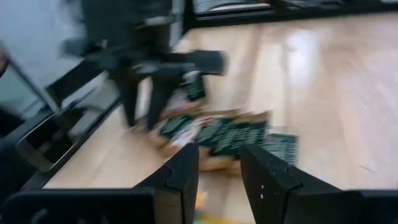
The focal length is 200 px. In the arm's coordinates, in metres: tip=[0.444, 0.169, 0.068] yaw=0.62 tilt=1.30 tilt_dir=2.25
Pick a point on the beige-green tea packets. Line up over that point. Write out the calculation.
Beige-green tea packets: pixel (224, 133)
Going straight down, the gripper lands at: (234, 213)
Gap right in the picture ≈ 0.000 m
Gap up in the picture ≈ 0.066 m
Picture right, in the arm's axes = (cos(yaw), sin(yaw)) = (cos(0.62), sin(0.62)) = (0.814, 0.581)
Picture up, in the arm's axes = (-sin(yaw), cos(yaw)) = (-0.581, 0.814)
Move = gap right × picture right + gap up × picture up = 0.000 × (0.814, 0.581) + 0.066 × (-0.581, 0.814) = (-0.038, 0.054) m
Target = tip + move = (0.444, 0.169) + (-0.038, 0.054) = (0.406, 0.223) m
Length of the move = √((-0.038)² + 0.054²) = 0.066 m
Lined up before the move (within 0.02 m)? 0.066 ≥ 0.02, so no
